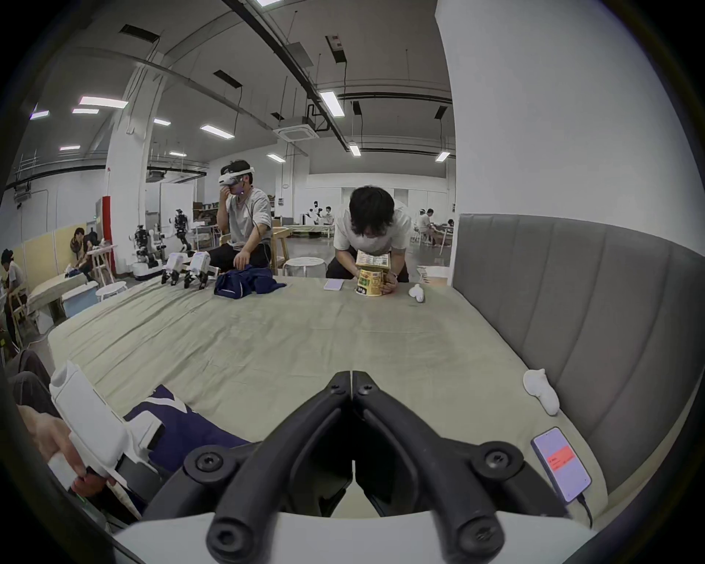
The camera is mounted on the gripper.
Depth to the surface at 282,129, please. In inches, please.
173.9

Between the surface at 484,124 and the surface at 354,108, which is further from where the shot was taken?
surface at 354,108

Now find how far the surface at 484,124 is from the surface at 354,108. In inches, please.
320.9

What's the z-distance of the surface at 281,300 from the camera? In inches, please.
31.4

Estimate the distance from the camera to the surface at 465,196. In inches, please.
44.9

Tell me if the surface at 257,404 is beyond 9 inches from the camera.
Yes.

